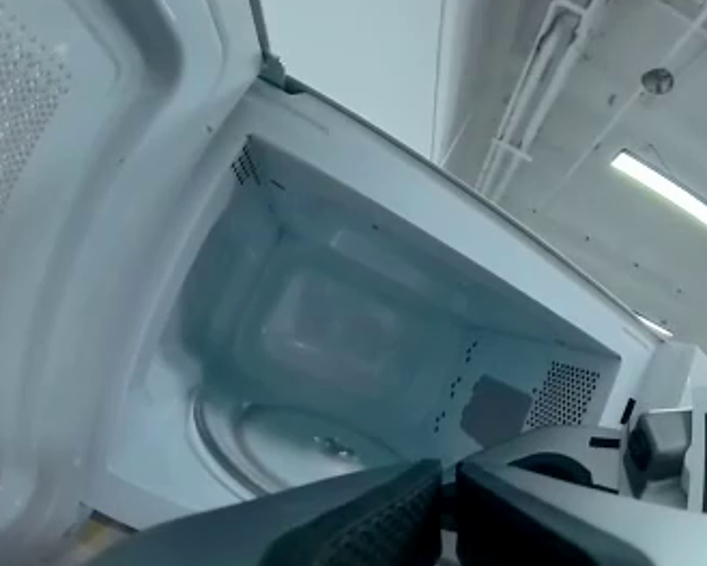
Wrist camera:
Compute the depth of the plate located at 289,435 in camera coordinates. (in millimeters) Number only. 288
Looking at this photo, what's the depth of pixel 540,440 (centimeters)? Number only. 13.5
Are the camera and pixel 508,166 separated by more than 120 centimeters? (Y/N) Y
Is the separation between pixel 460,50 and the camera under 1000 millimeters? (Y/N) N
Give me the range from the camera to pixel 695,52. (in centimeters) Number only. 128.5
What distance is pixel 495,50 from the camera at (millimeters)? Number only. 2242
